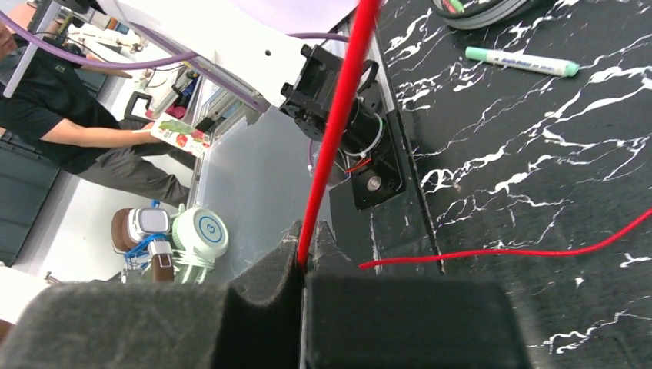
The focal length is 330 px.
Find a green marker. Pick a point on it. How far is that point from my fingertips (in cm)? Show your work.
Where the fingertips would meet: pixel (308, 227), depth: about 14.9 cm
Green marker: pixel (557, 67), depth: about 30.6 cm
Ahead = object depth - fingertip depth = 30.6 - 14.9 = 15.7 cm
Right of the fingertips: about 22.3 cm
Down from the fingertips: about -13.0 cm
Total distance = sqrt(ahead^2 + right^2 + down^2) = sqrt(15.7^2 + 22.3^2 + (-13.0)^2) = 30.2 cm
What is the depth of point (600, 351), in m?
0.22
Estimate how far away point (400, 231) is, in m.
0.37
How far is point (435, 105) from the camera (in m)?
0.40
